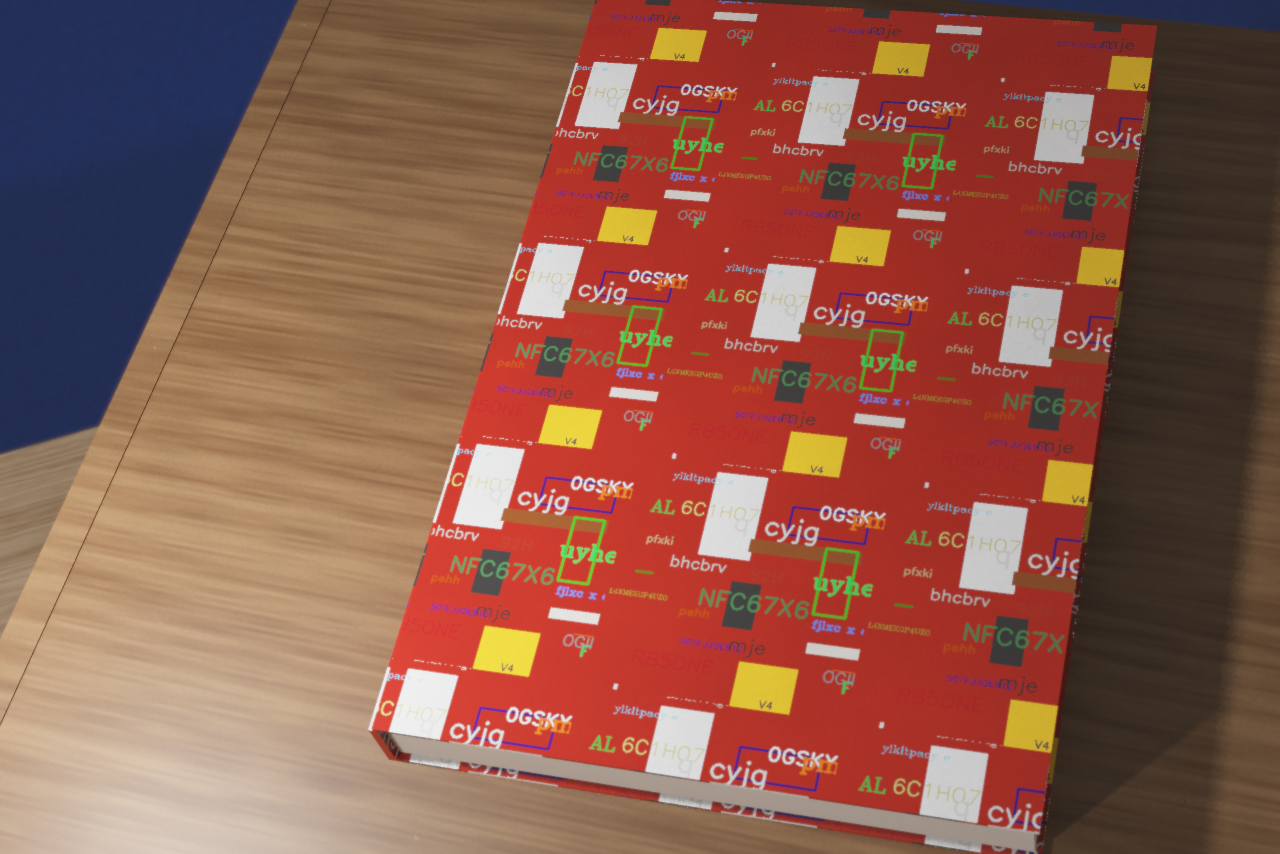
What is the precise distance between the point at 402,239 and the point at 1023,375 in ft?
0.580

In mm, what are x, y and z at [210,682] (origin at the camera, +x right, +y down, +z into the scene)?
(-104, 62, 522)

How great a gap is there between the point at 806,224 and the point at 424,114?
12.7cm

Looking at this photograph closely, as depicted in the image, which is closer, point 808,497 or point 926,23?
point 808,497

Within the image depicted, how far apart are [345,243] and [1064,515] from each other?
8.43 inches

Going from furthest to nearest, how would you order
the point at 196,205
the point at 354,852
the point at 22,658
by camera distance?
the point at 196,205, the point at 22,658, the point at 354,852

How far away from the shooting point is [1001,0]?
229.7 centimetres

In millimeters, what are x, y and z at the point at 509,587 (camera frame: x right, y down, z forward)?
(-30, 37, 501)

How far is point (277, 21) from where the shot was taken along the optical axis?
97.07 inches

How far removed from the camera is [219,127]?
2396 mm

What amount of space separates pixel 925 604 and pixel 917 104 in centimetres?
14.3

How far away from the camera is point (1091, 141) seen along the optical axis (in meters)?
0.538

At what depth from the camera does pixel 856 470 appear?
50.1 cm

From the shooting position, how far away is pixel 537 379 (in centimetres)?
53.0

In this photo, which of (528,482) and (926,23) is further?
(926,23)

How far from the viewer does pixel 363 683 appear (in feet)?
1.690

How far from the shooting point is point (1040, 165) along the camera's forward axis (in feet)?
1.762
